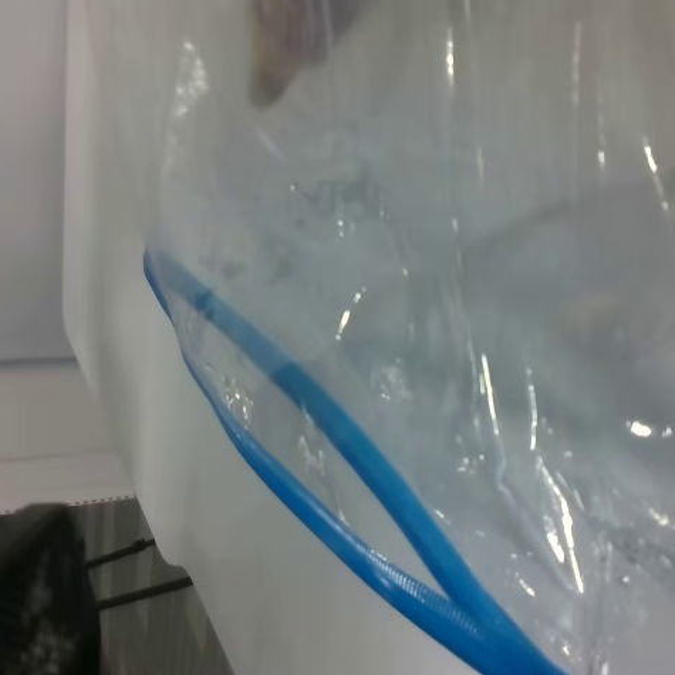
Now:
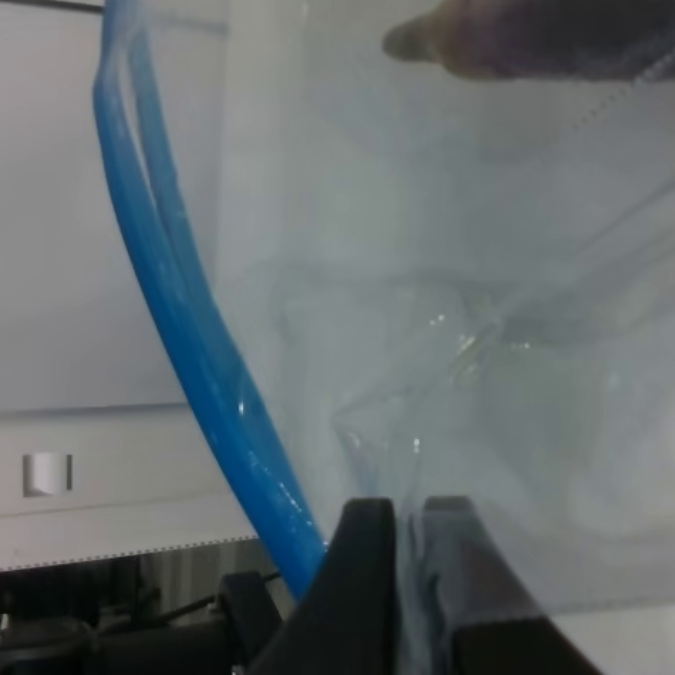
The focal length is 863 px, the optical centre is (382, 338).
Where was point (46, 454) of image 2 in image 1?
out of view
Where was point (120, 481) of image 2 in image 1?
[0, 437]
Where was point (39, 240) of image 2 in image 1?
out of view
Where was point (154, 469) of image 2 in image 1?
[37, 426]
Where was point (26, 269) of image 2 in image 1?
out of view
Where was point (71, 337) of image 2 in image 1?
out of view
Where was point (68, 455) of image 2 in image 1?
out of view
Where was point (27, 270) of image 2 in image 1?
out of view
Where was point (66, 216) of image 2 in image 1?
out of view
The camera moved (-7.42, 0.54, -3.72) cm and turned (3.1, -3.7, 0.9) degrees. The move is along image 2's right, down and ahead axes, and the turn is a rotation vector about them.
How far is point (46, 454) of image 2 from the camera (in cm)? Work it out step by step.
In image 1: out of view, so can't triangulate
Estimated depth ≈ 138.3 cm
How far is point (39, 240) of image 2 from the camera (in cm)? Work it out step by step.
In image 1: out of view, so can't triangulate
Estimated depth ≈ 85.4 cm
